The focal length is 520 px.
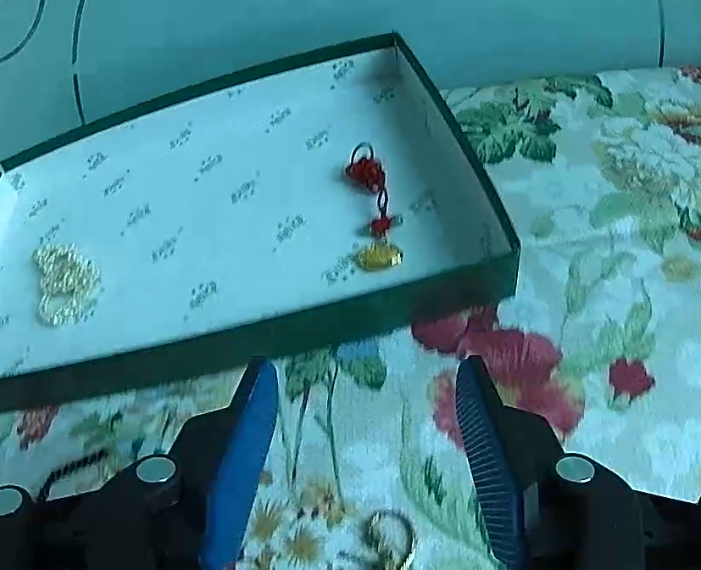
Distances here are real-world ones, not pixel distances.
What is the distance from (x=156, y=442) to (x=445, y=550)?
133 millimetres

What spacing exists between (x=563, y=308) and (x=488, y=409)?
146mm

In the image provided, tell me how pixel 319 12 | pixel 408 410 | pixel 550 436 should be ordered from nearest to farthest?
pixel 550 436 < pixel 408 410 < pixel 319 12

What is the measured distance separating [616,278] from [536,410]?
0.260ft

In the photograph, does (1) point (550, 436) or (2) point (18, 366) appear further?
(2) point (18, 366)

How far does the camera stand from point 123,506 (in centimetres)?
7.1

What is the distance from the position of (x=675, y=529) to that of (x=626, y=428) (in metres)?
0.135

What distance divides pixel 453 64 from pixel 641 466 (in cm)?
31.1

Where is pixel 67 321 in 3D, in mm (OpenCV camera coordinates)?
(-164, 24, 272)

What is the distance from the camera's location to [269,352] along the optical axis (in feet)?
0.754

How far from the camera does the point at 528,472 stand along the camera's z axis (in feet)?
0.258

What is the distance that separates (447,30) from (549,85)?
8.6 centimetres

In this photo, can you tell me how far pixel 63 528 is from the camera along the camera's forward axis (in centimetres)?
6.7

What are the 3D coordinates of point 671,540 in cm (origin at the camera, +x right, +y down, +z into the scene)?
(5.0, 4.2, 6.4)

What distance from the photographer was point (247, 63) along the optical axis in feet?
1.179

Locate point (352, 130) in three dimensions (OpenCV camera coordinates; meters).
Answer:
(0.001, -0.099, 0.326)

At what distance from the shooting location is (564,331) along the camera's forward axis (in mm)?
218

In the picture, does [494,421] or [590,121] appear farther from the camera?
[590,121]

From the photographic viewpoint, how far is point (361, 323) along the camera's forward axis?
22.3 centimetres

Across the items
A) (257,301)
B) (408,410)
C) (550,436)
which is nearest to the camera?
(550,436)

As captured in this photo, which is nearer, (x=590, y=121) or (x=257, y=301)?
(x=257, y=301)

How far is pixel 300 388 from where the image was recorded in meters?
0.227

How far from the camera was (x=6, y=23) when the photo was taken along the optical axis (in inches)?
11.93
